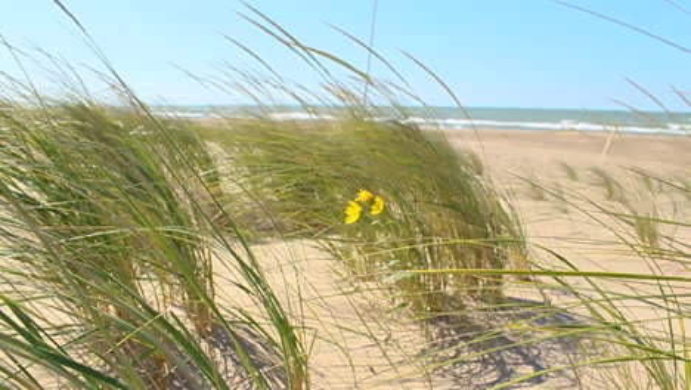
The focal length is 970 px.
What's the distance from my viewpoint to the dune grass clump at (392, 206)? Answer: Roughly 384 centimetres.
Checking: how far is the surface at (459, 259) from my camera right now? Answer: The depth is 350 centimetres.
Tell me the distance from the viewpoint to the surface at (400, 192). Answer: That's 351 centimetres.
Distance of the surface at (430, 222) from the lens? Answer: 350 centimetres or so.
